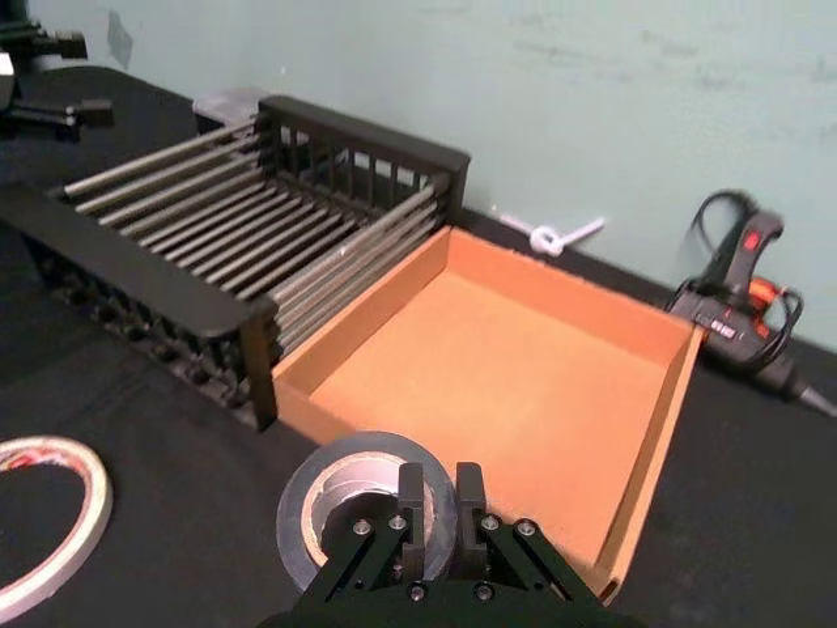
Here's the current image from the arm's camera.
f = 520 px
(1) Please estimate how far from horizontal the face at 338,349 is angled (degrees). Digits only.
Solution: 89
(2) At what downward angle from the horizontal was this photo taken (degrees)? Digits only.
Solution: 40
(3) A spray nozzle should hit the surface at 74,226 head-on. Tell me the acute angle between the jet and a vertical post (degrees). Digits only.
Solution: 1
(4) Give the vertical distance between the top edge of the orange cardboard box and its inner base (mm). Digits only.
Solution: 38
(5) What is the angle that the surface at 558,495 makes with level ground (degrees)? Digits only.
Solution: 1
